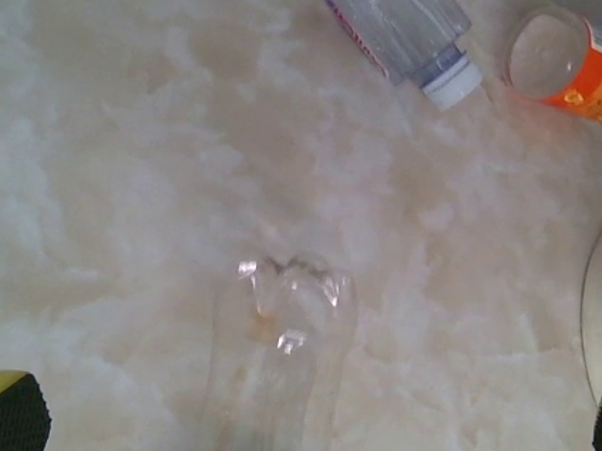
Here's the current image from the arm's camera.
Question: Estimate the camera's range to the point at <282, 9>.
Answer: 31.3cm.

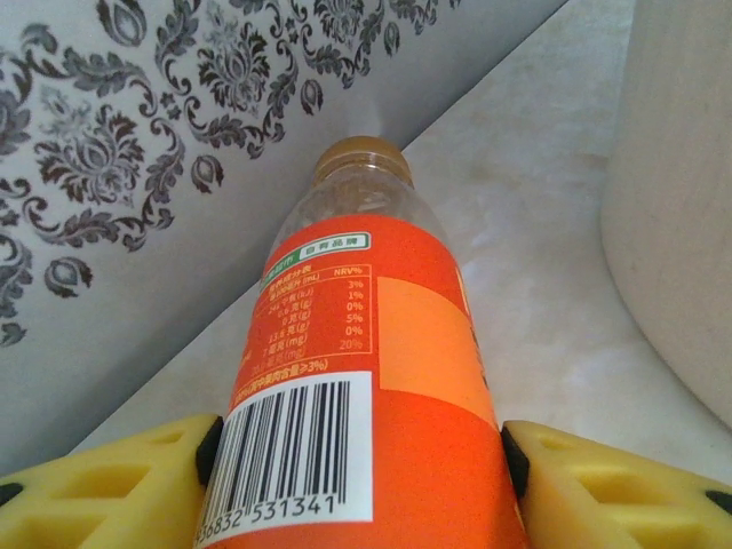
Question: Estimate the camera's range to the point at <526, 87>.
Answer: 24.4cm.

